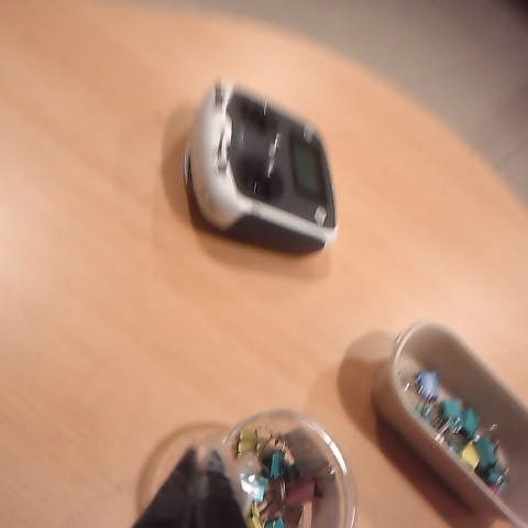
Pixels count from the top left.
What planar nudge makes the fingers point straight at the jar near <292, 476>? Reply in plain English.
4.0 cm to the right and 22.4 cm down should do it.
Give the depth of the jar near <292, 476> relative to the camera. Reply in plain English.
It's 35.5 cm away.
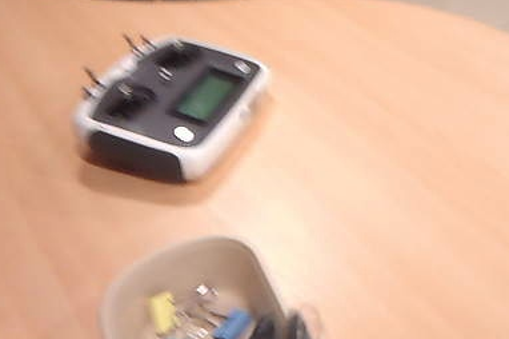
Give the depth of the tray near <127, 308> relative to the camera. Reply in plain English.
It's 43.4 cm away.
